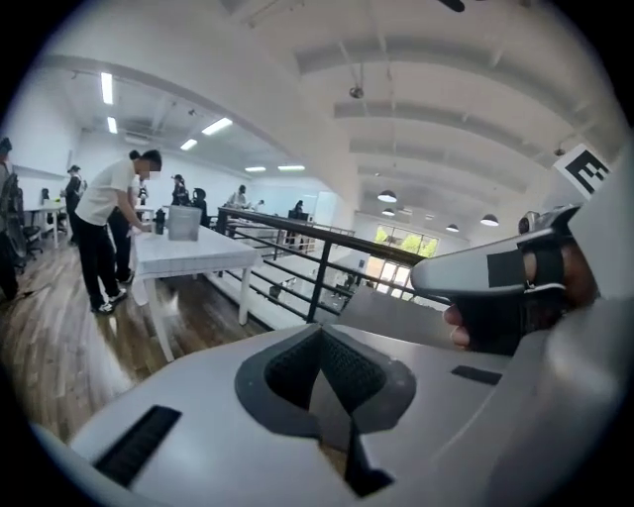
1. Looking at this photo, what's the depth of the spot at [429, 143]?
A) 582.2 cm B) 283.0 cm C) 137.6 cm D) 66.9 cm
B
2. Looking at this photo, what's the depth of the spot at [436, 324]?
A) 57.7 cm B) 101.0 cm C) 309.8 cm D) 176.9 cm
A
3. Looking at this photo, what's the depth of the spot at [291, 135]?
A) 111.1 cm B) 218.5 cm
B
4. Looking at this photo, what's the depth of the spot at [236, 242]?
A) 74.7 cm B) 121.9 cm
B
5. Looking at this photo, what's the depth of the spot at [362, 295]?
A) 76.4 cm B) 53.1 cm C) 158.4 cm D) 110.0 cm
A
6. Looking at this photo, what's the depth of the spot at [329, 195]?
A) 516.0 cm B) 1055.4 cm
A
